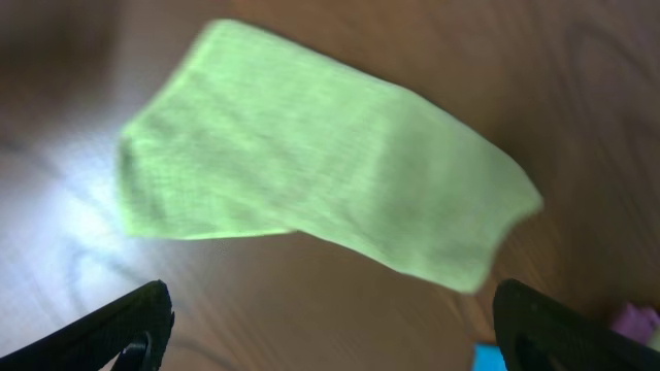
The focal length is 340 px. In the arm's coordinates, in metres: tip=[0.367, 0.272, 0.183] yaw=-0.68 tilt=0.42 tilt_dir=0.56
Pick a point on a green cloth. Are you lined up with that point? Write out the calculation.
Green cloth: pixel (278, 144)
Going straight down, the gripper lands at: (296, 217)
Gap right in the picture ~ -0.014 m
Gap up in the picture ~ 0.061 m
Picture right, in the arm's axes = (cos(yaw), sin(yaw)) = (cos(-0.68), sin(-0.68)) = (0.778, -0.629)
Picture up, in the arm's axes = (-sin(yaw), cos(yaw)) = (0.629, 0.778)
Move = gap right * picture right + gap up * picture up = -0.014 * (0.778, -0.629) + 0.061 * (0.629, 0.778) = (0.027, 0.056) m
New position = tip + move = (0.367, 0.272) + (0.027, 0.056) = (0.394, 0.328) m
Length of the move = sqrt(0.027**2 + 0.056**2) = 0.062 m
Lined up (within 0.02 m)? 0.062 >= 0.02, so no
